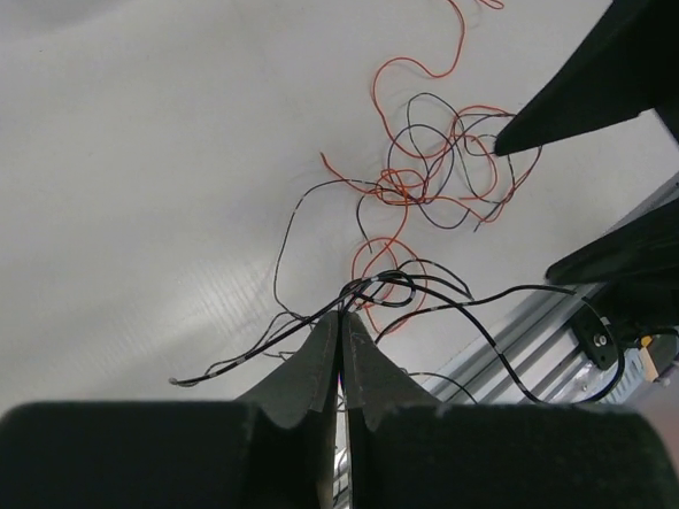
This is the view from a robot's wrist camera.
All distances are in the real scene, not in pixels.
Query: What's the as-the-crow-flies distance from point column 457, row 146 to point column 218, row 283?
Result: About 282 mm
Query: Range to point column 218, row 283?
Result: About 361 mm
Query: I'd like the distance from the camera to point column 216, row 247.
Result: About 365 mm
Query: From this vantage point, how far off is point column 131, row 257?
Result: About 341 mm
Query: Between point column 612, row 334 and point column 80, row 224, which is at greater depth?
Result: Point column 612, row 334
